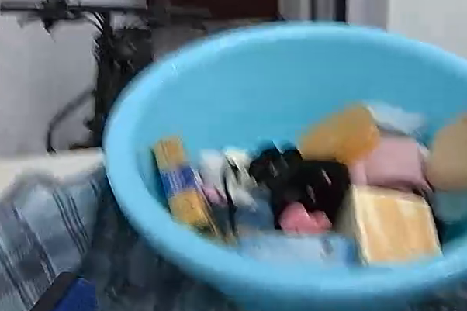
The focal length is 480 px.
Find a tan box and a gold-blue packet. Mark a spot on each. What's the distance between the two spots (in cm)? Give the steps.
Tan box: pixel (391, 227), depth ≈ 29.3 cm
Gold-blue packet: pixel (179, 185), depth ≈ 30.7 cm
Gap in the image plane ≈ 13.9 cm
Depth gap = 30.7 - 29.3 = 1.4 cm
Straight-line distance = sqrt(gap in the image plane^2 + depth gap^2) = sqrt(13.9^2 + 1.4^2) = 14.0 cm
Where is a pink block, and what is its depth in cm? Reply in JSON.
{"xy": [391, 171], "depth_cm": 33.2}
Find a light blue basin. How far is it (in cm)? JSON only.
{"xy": [295, 290], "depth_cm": 20.9}
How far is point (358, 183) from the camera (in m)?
0.328
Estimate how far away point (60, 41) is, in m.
1.780
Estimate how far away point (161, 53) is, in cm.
341.2
